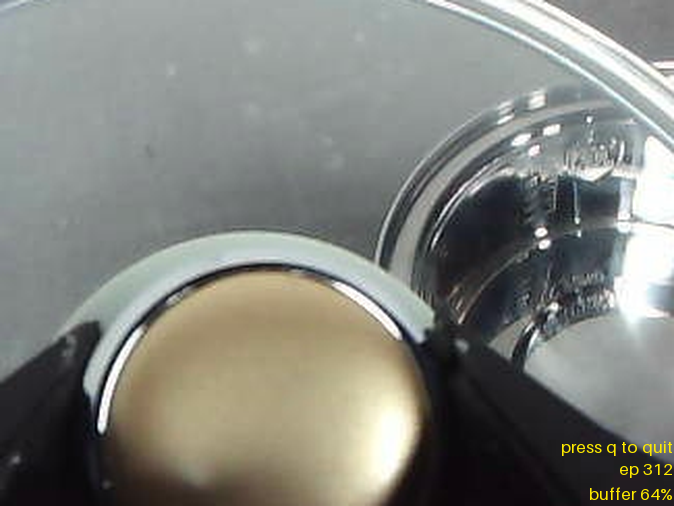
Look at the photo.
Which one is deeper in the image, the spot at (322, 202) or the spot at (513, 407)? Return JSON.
{"estimate": "spot at (322, 202)"}
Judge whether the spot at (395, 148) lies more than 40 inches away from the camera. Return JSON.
{"estimate": false}
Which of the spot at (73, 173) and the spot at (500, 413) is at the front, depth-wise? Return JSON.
{"estimate": "spot at (500, 413)"}
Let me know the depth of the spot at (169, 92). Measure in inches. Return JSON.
{"estimate_in": 26.0}
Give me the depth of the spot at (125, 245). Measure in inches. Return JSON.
{"estimate_in": 23.0}
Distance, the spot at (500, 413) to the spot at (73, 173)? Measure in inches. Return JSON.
{"estimate_in": 22.3}
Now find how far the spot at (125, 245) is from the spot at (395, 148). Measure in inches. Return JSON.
{"estimate_in": 7.1}
